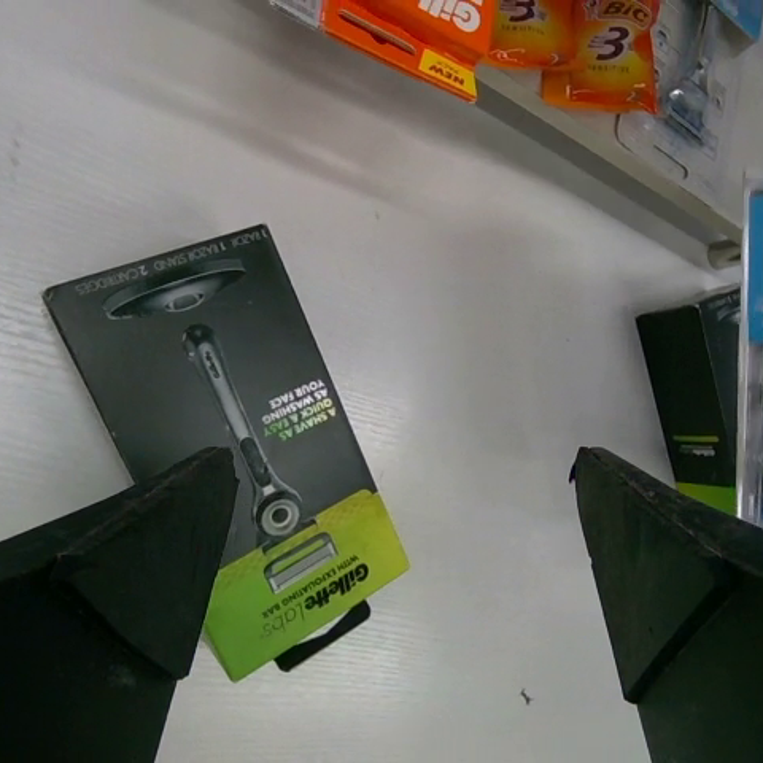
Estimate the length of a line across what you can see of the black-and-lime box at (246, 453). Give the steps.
Actual span ≈ 17.8 cm
Endpoints: (152, 257), (328, 624)
Span in the image = √((328 − 152)² + (624 − 257)²) = 407 px
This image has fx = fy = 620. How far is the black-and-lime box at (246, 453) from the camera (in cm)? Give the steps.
Depth = focal length × actual span / span in the image = 620 × 17.8 / 407 = 27.1 cm
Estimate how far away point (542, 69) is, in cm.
33.1
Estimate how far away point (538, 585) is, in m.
0.416
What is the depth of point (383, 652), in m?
0.357
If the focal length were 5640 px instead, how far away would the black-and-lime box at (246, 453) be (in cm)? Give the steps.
Depth = focal length × actual span / span in the image = 5640 × 17.8 / 407 = 246.7 cm
